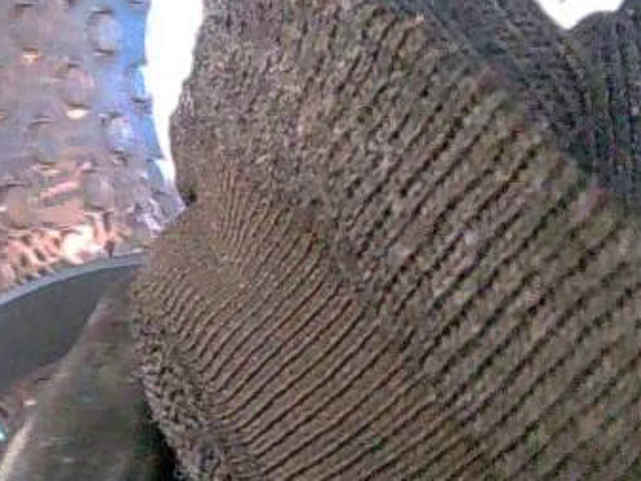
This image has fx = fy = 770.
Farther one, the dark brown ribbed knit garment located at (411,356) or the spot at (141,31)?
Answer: spot at (141,31)
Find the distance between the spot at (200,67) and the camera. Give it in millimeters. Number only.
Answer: 67
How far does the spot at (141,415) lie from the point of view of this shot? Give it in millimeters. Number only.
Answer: 60
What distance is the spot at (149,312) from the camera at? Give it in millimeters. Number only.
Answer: 63
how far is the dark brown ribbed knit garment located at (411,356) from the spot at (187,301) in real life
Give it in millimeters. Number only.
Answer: 19
